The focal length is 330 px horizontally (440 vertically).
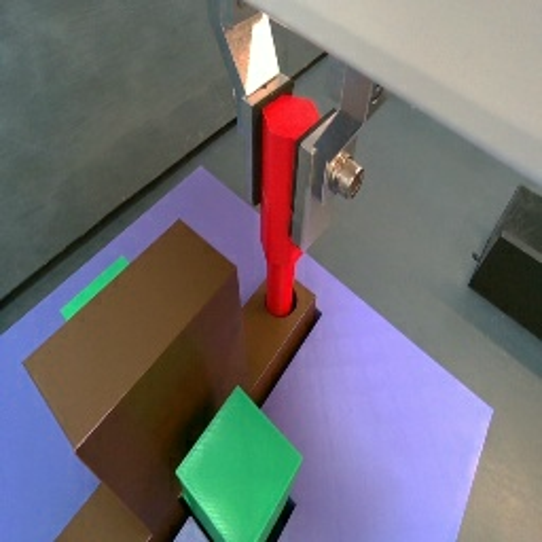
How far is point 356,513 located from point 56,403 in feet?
0.430

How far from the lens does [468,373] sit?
0.816 feet

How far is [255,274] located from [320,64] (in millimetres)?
346

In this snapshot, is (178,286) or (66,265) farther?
(66,265)

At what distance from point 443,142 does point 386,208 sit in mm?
129

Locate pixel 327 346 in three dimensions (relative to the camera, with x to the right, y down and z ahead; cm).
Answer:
(3.6, 3.2, 19.3)

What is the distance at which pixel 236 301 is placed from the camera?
0.118 meters

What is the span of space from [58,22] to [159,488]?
298 mm

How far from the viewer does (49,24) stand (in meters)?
0.272

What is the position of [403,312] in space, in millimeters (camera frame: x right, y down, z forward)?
(114, 24, 273)

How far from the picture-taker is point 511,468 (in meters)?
0.217

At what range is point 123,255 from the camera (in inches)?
8.58

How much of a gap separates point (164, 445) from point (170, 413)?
11mm

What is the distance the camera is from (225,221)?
0.237 metres

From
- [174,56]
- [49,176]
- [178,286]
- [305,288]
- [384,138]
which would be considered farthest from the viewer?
[384,138]

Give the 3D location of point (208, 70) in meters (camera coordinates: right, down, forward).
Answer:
(-0.061, -0.166, 0.360)

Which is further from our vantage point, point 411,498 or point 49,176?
point 49,176

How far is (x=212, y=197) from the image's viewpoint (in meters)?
0.247

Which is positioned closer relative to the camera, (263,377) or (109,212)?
(263,377)

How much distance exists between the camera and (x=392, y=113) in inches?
16.43

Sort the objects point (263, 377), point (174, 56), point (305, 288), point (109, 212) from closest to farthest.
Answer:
point (263, 377) < point (305, 288) < point (109, 212) < point (174, 56)

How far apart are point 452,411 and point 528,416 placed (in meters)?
0.107

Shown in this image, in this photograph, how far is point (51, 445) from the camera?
0.524 feet
